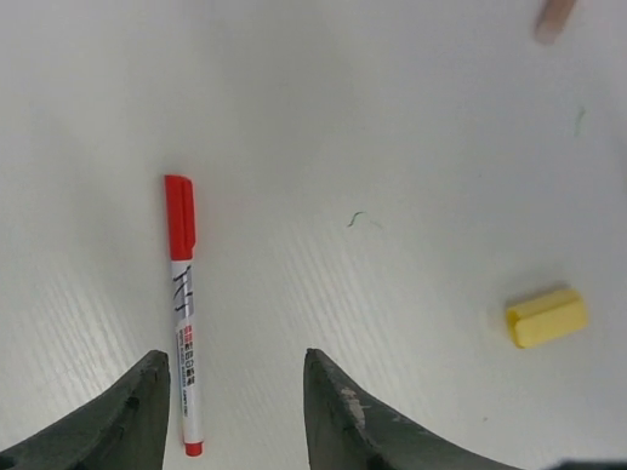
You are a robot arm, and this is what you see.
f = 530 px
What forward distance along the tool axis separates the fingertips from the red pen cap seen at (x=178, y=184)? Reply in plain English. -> Still 11.8cm.
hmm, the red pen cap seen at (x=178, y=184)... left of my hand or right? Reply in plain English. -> Left, I think.
